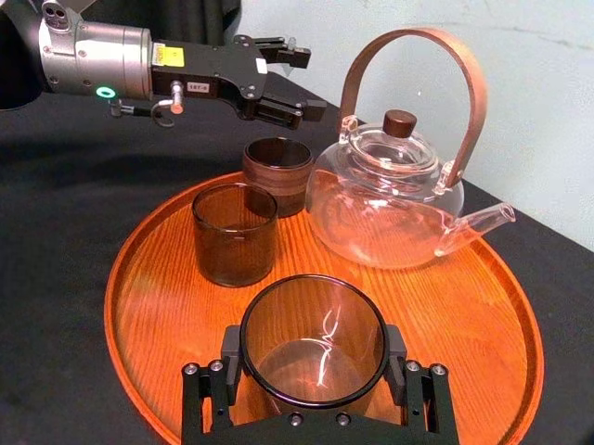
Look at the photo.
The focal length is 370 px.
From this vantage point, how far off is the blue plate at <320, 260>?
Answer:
This photo doesn't show any blue plate.
